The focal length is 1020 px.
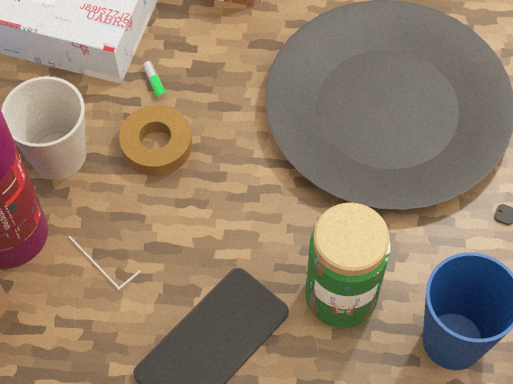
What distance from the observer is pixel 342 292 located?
0.863m

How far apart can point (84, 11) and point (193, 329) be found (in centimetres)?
34.9

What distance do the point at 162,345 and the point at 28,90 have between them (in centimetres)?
27.6

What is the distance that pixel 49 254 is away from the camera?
38.56 inches

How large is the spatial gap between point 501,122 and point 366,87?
14.1cm

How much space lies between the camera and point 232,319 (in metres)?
0.938

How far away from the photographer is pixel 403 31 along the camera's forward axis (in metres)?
1.088

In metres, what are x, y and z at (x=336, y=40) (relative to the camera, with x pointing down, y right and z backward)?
(-0.161, 0.084, -1.083)

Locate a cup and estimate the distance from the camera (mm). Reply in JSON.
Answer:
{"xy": [46, 122], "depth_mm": 1022}

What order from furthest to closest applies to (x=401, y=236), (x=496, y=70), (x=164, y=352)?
(x=496, y=70), (x=401, y=236), (x=164, y=352)

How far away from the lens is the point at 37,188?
1.013 metres

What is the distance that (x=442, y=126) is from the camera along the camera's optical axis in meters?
1.040

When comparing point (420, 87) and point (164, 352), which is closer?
point (164, 352)

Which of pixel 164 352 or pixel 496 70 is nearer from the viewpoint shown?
pixel 164 352

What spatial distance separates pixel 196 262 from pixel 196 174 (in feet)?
0.315

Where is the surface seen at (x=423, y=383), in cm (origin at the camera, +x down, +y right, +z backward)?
(17.2, 15.0, -91.7)

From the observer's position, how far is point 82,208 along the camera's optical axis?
1.002m

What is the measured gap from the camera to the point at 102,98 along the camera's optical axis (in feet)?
3.488
